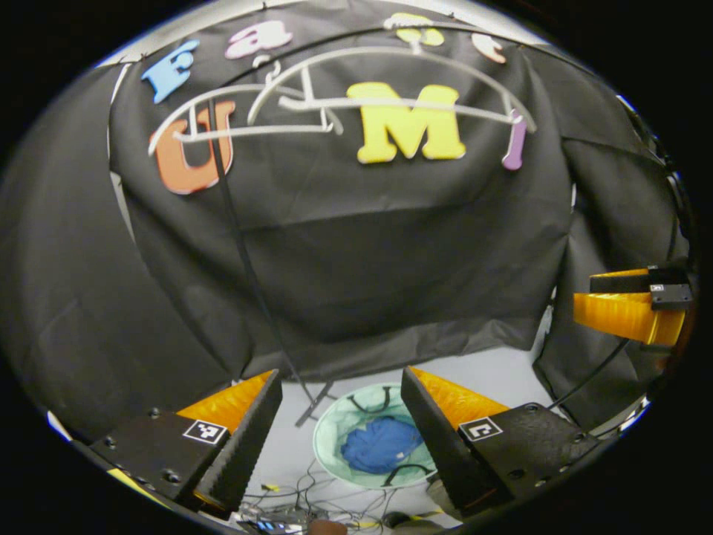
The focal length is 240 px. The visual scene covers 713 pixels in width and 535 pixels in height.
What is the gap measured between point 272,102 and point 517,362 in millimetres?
1453

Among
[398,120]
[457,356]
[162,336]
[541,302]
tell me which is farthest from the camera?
[457,356]

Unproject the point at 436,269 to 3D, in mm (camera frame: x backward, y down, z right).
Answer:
(-732, 6, 257)

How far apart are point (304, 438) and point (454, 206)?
1.134 meters

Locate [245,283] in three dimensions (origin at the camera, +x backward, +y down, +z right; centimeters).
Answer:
(-71.7, 5.9, -36.4)

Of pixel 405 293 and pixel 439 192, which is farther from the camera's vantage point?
pixel 405 293

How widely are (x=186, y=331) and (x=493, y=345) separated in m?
1.299

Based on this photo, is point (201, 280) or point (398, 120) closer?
point (398, 120)

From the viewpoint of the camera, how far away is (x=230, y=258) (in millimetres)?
657

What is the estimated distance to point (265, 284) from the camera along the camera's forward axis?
2.295ft

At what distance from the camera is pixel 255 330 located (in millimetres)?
858

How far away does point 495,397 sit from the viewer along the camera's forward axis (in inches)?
28.87

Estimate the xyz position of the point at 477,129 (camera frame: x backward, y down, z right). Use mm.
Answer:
(-511, -454, 360)

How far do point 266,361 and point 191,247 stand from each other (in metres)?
0.650

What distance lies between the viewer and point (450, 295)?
0.799m

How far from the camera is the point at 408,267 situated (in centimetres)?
71.8

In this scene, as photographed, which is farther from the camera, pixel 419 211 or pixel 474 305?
pixel 474 305

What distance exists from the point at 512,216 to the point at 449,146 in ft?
1.051

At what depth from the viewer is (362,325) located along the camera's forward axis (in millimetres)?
828

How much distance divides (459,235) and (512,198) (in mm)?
234

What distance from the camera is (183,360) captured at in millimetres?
674

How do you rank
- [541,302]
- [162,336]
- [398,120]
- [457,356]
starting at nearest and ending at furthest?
[398,120], [162,336], [541,302], [457,356]

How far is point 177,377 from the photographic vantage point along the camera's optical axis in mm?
649
